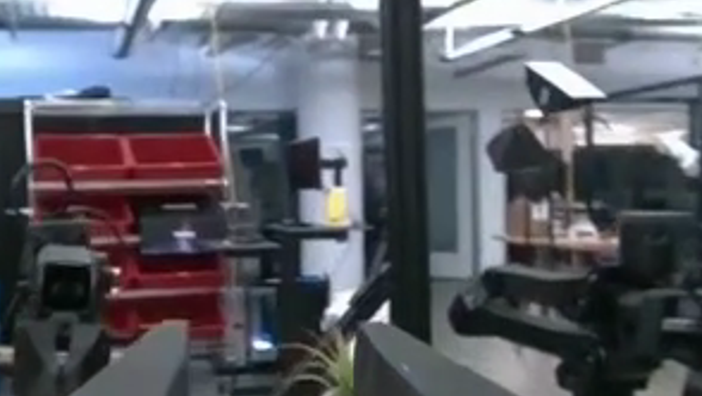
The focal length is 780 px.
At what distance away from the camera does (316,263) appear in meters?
4.559

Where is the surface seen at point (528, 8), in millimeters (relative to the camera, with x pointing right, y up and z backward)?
(1263, 1393, -6086)

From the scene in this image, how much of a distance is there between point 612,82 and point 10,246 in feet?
14.737

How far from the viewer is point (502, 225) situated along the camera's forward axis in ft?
19.430

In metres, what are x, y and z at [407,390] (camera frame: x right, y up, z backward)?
(0.006, -0.021, -0.085)

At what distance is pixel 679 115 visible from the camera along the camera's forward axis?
6.108 m

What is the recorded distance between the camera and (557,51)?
20.468ft

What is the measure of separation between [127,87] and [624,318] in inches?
193.16

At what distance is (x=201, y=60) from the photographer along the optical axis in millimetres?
5523

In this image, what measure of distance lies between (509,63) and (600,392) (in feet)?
18.164

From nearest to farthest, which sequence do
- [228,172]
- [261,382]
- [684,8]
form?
[261,382], [228,172], [684,8]

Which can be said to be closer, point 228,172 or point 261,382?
point 261,382

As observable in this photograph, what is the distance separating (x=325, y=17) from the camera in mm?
5662

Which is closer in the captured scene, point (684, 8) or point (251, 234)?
point (251, 234)

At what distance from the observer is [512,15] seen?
6.095m

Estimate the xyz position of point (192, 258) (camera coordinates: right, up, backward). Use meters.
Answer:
(-0.982, -0.374, -4.651)

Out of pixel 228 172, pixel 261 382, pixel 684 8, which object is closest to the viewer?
pixel 261 382

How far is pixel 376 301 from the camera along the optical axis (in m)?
0.806

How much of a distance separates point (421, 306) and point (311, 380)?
136 millimetres

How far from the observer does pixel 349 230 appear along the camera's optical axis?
4440 mm

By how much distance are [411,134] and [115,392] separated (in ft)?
2.441

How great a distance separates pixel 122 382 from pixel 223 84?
214.49 inches
